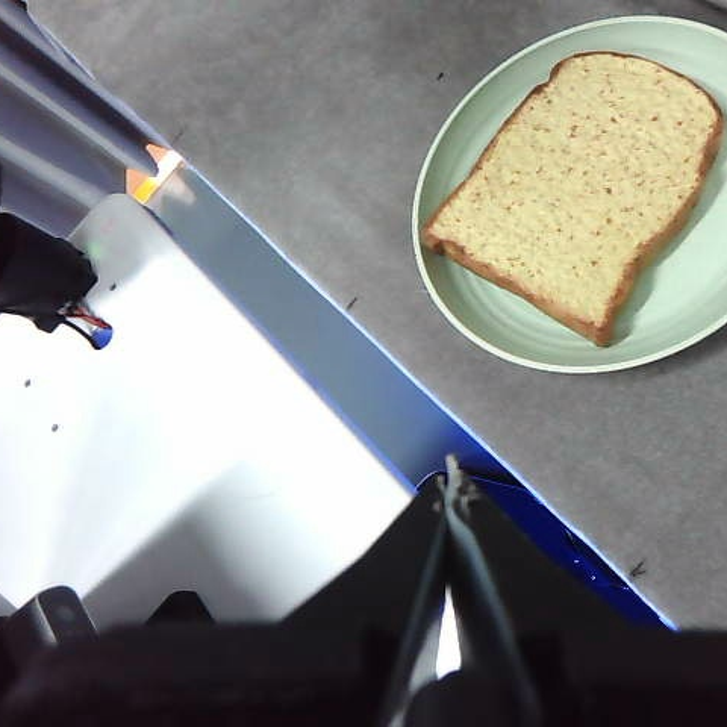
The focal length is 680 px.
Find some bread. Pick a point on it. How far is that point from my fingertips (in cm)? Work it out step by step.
Where the fingertips would meet: pixel (450, 493), depth ~ 13.4 cm
Bread: pixel (588, 177), depth ~ 35.1 cm
Forward = object depth - fingertip depth = 35.1 - 13.4 = 21.7 cm
Right of the fingertips ~ 7.0 cm
Down from the fingertips ~ -12.0 cm
Total distance = sqrt(forward**2 + right**2 + down**2) = sqrt(21.7**2 + 7.0**2 + (-12.0)**2) = 25.8 cm
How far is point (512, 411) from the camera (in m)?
0.354
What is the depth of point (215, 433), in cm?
41.0
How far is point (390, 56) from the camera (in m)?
0.457
